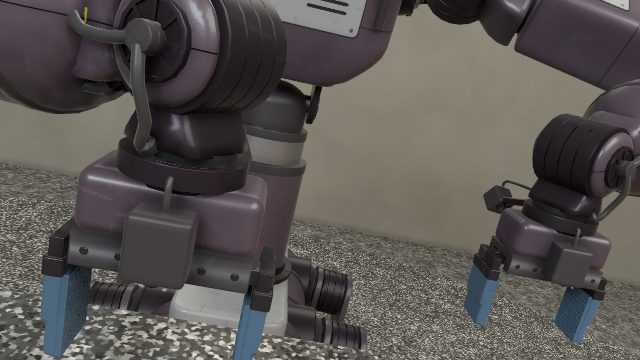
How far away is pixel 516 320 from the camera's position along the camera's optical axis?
244.3 centimetres

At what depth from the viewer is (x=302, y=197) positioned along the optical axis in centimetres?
307.9

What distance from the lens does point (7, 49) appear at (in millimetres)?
257

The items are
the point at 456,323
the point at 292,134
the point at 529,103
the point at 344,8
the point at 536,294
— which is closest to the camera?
the point at 344,8

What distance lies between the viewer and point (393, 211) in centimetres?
313.6

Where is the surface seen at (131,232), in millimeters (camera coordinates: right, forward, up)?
(-89, 242, -25)

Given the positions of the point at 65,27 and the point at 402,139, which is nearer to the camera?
the point at 65,27

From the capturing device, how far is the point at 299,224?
304.6cm

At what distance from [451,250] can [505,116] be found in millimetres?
880

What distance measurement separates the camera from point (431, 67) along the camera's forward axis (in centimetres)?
292.0

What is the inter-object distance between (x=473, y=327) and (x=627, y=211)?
1639 millimetres

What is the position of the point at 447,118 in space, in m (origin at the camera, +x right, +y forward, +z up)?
(0.745, 3.003, 0.360)

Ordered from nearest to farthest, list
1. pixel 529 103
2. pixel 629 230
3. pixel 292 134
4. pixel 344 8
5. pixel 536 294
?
pixel 344 8 < pixel 292 134 < pixel 536 294 < pixel 529 103 < pixel 629 230

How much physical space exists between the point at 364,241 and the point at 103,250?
2795mm

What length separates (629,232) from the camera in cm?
326.6

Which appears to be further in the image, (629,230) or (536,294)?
(629,230)

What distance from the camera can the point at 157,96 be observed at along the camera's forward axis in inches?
9.52

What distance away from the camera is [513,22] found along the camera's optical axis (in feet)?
2.36

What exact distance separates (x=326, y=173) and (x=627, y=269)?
2.07 m

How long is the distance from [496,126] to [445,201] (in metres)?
0.54

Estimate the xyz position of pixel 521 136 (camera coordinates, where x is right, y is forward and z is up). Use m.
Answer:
(1.199, 3.058, 0.259)

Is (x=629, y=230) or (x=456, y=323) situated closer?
(x=456, y=323)

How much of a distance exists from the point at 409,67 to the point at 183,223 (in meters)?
2.81
